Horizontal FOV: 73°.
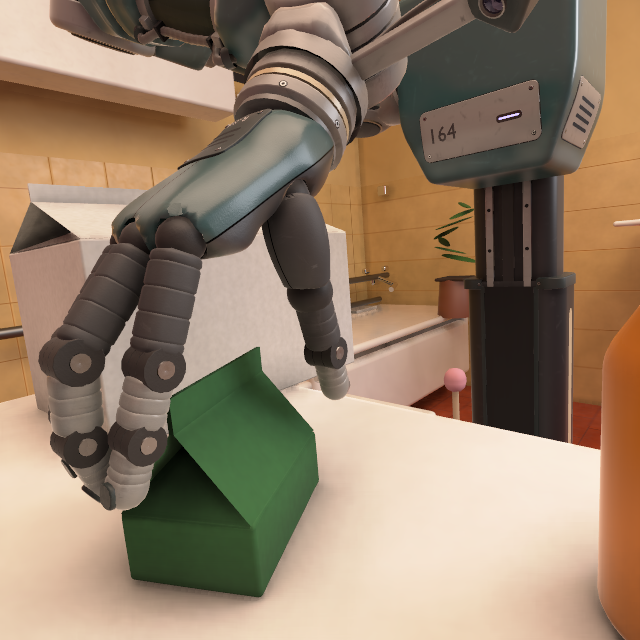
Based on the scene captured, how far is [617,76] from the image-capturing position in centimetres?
216.5

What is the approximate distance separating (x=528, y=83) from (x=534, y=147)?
63 mm

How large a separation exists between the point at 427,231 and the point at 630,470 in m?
3.009

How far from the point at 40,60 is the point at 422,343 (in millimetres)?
2029

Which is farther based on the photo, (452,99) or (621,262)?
(621,262)

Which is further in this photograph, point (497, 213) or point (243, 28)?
point (497, 213)

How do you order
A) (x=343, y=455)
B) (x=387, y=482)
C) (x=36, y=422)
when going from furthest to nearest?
(x=36, y=422), (x=343, y=455), (x=387, y=482)

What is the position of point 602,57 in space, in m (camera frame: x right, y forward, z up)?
(0.328, 0.502, 0.305)

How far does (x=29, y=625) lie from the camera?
163 millimetres

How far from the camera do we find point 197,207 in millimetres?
148

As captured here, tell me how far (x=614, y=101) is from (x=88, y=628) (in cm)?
284.6

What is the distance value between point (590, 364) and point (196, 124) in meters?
2.530

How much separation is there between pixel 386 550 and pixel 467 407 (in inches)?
101.63

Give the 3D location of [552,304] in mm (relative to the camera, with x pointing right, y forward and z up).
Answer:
(331, 615, 22)

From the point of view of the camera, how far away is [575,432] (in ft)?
7.062

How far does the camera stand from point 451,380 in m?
1.373

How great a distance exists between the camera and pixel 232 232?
156 mm

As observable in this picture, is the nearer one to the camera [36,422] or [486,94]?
[36,422]

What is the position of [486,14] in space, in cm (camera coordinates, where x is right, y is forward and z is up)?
(6.8, 17.6, 12.4)

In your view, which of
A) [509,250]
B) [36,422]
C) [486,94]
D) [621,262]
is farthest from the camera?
[621,262]

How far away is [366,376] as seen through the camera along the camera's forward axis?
2011mm

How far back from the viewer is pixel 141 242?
0.156 meters

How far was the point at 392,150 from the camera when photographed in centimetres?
306.6
